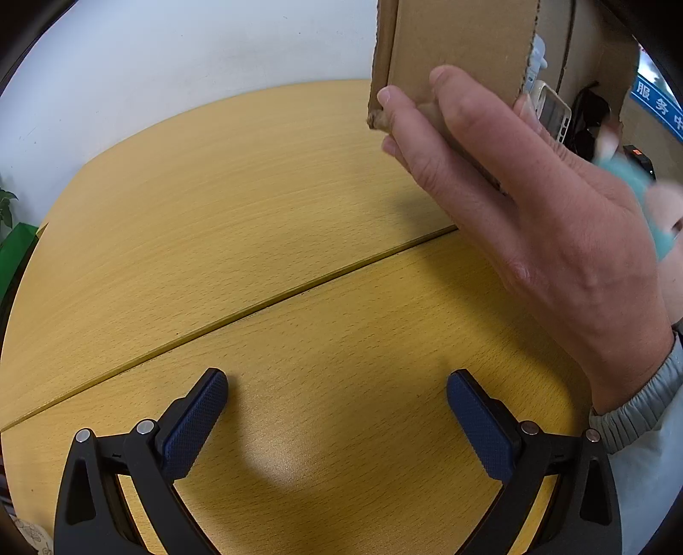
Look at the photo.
Give me the range from the camera to the surface at (381, 278). Measure in cm. No need to be exact. Tell me briefly.

That's 15 centimetres.

How far does the camera sit from the surface at (350, 286) (cm)? No need to be exact. Tell me briefly.

Estimated at 14 centimetres.

i need the depth for the surface at (299, 115)
Measure in cm. No need to be exact. Tell me briefly.

The camera is 35 centimetres from the surface at (299, 115).

